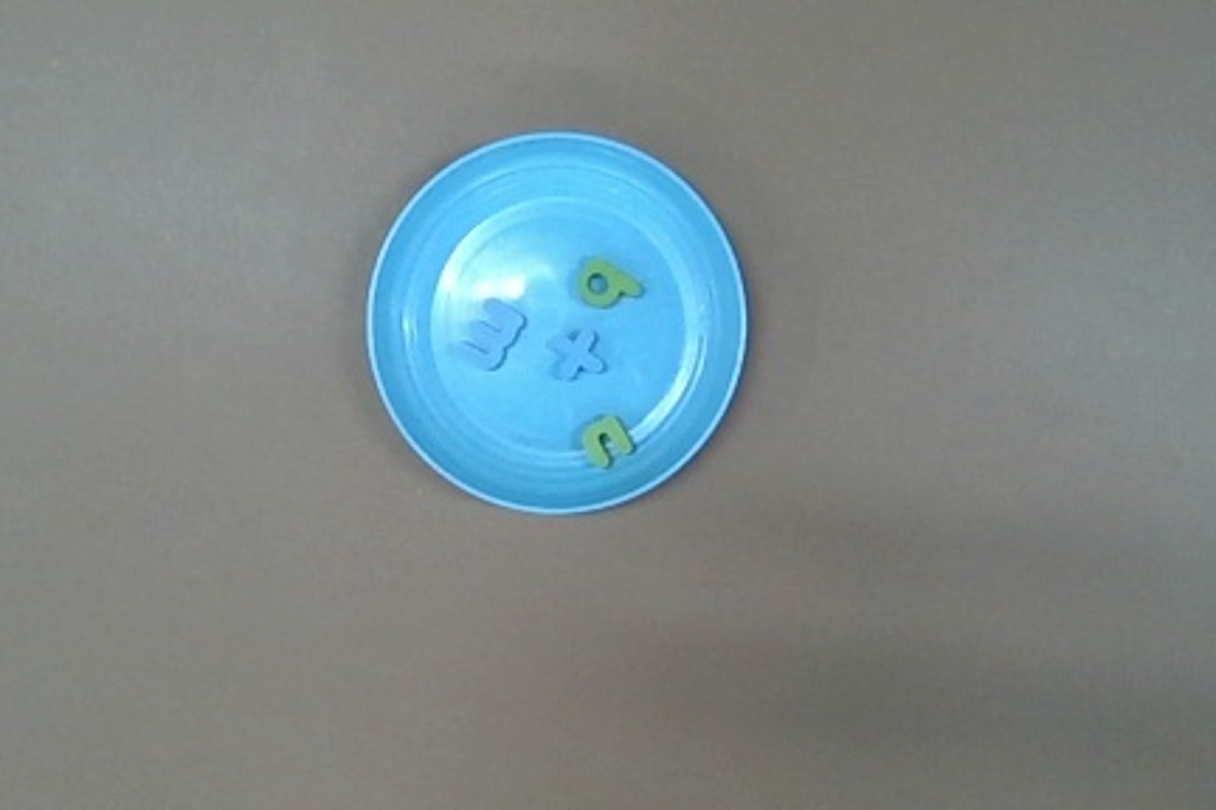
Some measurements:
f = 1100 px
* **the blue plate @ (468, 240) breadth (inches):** 7.9
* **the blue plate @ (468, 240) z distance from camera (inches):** 23.0
